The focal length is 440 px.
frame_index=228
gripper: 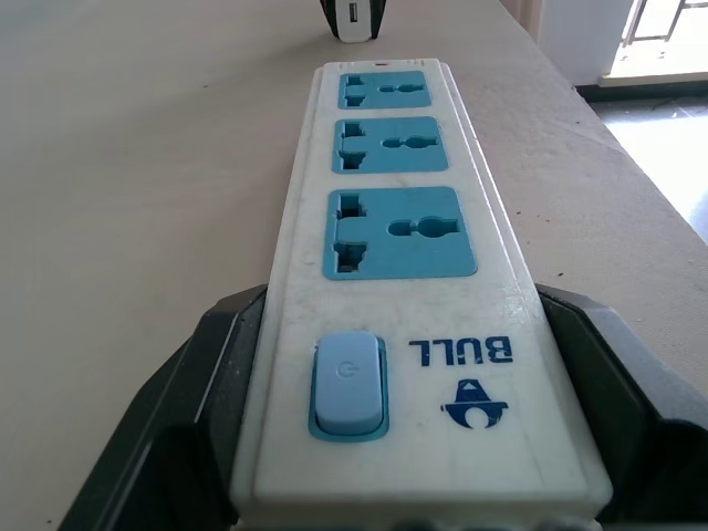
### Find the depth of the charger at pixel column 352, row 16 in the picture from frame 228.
About 25.7 cm.

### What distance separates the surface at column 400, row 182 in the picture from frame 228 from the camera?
The surface at column 400, row 182 in the picture from frame 228 sits about 11.7 cm away.

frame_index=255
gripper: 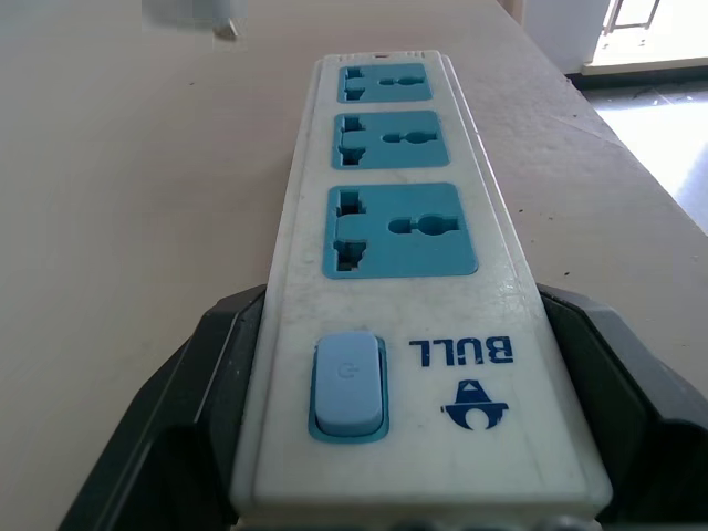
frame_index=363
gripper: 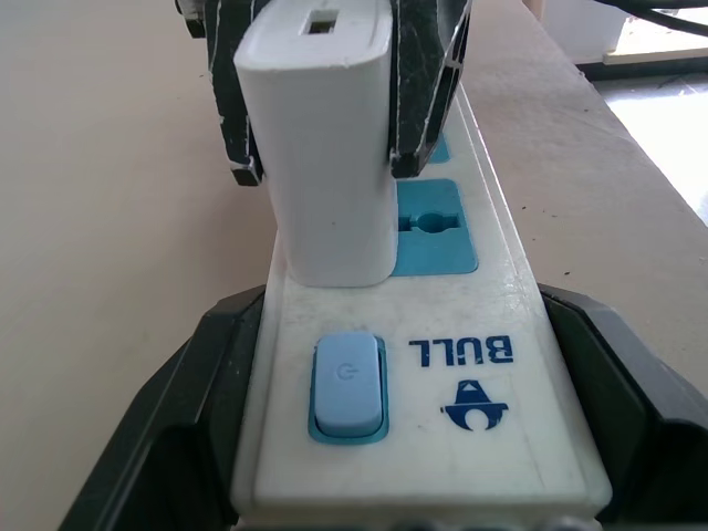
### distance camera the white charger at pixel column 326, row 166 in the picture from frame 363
Maybe 6.9 cm.

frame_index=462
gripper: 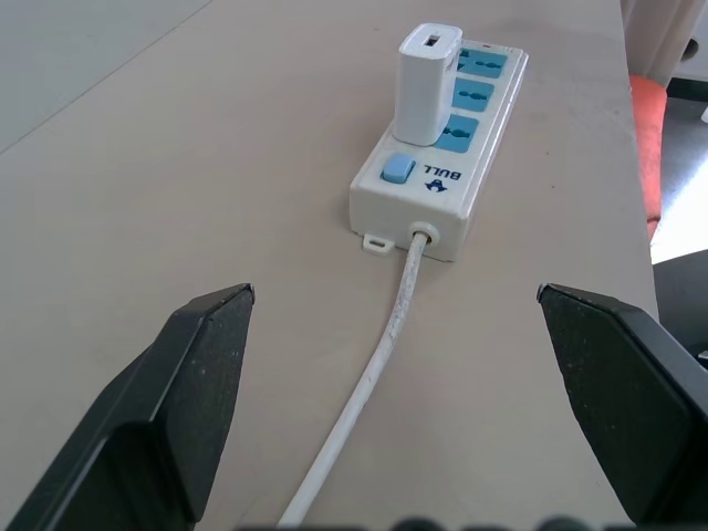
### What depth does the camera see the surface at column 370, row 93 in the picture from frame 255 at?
Its depth is about 15.3 cm.

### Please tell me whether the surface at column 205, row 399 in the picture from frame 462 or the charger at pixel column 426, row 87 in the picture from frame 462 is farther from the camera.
It would be the charger at pixel column 426, row 87 in the picture from frame 462.

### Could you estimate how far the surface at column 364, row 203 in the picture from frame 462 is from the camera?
20.6 cm.

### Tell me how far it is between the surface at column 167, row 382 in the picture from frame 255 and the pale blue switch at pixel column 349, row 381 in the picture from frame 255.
I get 2.9 cm.

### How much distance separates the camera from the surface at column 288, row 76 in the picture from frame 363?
Roughly 6.1 cm from the viewpoint.

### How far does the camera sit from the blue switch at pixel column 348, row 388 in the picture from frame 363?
The depth is 7.4 cm.

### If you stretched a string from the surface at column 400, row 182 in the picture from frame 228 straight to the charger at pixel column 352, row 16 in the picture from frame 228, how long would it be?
The distance is about 18.9 cm.

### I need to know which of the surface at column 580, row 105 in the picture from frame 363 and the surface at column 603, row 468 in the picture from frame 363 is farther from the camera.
The surface at column 580, row 105 in the picture from frame 363 is further away.

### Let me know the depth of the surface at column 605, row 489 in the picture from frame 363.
Roughly 6.5 cm from the viewpoint.

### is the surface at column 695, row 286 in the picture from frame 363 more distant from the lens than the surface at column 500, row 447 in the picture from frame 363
Yes.

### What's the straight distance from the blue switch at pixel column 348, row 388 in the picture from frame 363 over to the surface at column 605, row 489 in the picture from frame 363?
About 4.2 cm, straight-line.

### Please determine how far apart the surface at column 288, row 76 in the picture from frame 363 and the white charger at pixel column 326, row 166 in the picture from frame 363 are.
Somewhere around 1.4 cm.

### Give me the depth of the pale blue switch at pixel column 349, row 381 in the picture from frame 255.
About 7.2 cm from the camera.

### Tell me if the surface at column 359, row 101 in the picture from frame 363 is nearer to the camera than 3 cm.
No.

